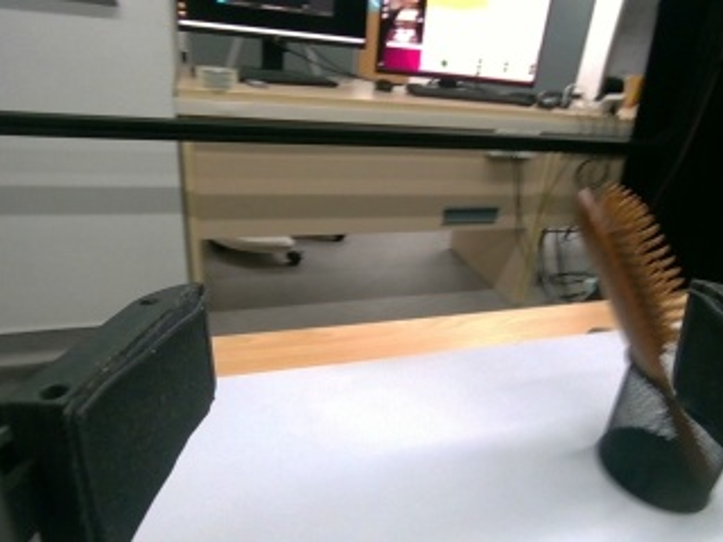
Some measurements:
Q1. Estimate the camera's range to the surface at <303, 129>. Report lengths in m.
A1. 1.08 m.

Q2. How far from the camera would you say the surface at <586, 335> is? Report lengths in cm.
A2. 55 cm.

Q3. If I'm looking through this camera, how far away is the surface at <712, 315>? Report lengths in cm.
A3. 8 cm.

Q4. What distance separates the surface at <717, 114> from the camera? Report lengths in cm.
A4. 130 cm.

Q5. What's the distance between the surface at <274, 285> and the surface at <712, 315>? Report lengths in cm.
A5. 189 cm.

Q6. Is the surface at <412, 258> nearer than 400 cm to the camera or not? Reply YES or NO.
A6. YES.

